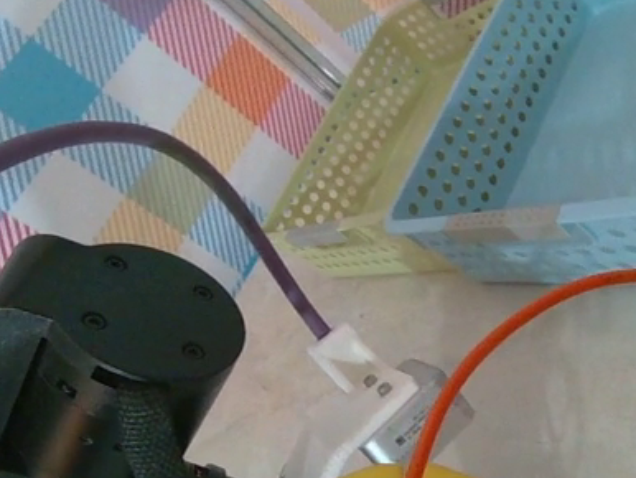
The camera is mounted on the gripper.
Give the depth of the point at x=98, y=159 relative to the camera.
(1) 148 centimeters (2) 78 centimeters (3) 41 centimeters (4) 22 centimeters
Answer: 2
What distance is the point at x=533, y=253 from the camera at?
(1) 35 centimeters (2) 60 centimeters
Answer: 1
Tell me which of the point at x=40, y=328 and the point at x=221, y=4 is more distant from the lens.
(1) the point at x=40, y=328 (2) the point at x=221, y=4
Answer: 2
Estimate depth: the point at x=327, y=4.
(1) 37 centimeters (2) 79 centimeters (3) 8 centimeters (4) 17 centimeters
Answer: 2
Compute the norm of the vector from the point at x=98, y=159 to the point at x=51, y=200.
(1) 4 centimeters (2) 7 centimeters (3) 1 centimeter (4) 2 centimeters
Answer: 2
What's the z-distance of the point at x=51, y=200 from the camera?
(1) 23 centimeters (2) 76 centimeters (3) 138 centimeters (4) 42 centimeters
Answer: 2
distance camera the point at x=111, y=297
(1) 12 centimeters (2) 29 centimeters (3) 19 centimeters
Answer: 3
